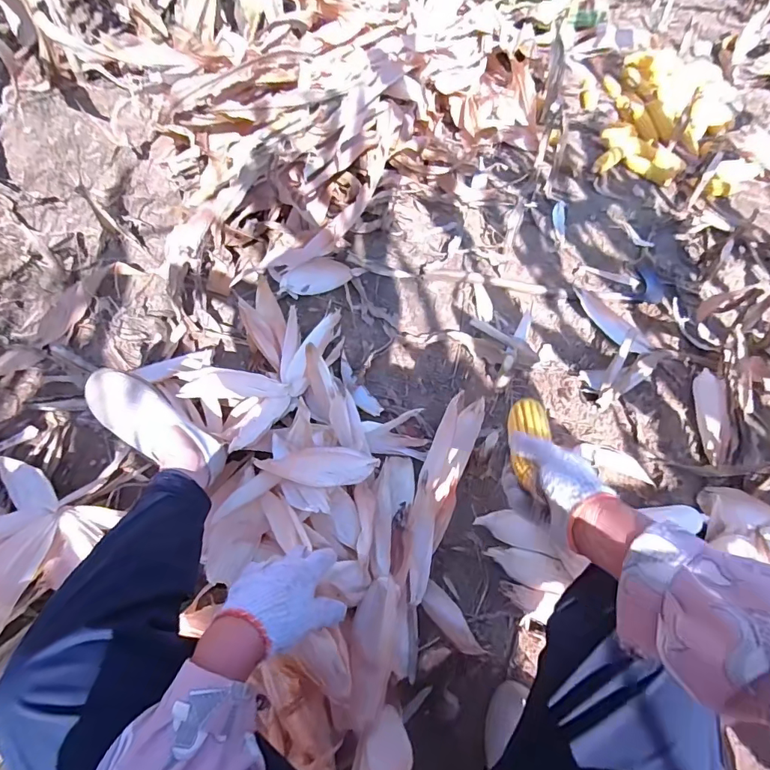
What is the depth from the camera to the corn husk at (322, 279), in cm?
112.6
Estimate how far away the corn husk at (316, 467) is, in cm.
76.7
